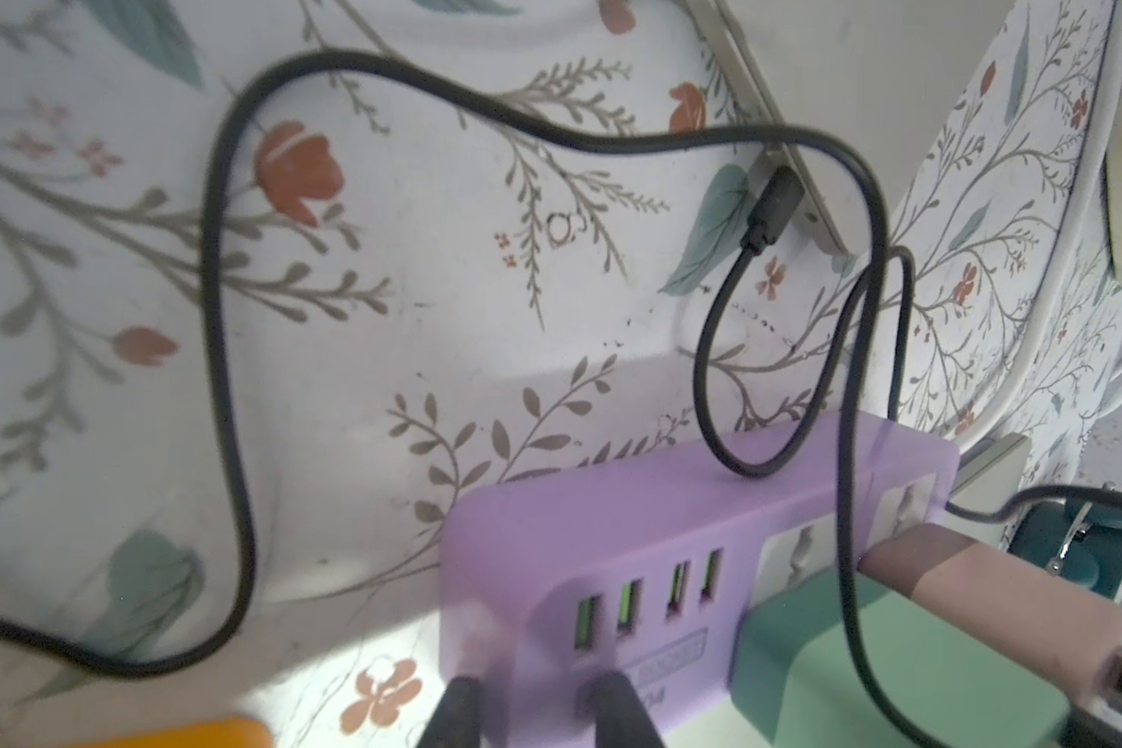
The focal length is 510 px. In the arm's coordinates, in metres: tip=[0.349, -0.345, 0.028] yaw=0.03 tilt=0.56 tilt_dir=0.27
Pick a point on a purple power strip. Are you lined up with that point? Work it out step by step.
Purple power strip: at (552, 542)
Going straight down, the gripper lands at: (552, 700)
Error right in the picture ≈ 0.002 m
Error up in the picture ≈ 0.029 m
Picture right, in the arm's axes = (cos(yaw), sin(yaw)) = (cos(0.03), sin(0.03)) = (1.000, 0.030)
Picture up, in the arm's axes = (-sin(yaw), cos(yaw)) = (-0.030, 1.000)
Move = error right × picture right + error up × picture up = 0.002 × (1.000, 0.030) + 0.029 × (-0.030, 1.000) = (0.001, 0.029) m
Target = tip + move = (0.349, -0.345) + (0.001, 0.029) = (0.350, -0.316) m
Length of the move = √(0.001² + 0.029²) = 0.029 m
Lined up (within 0.02 m)? 0.029 ≥ 0.02, so no
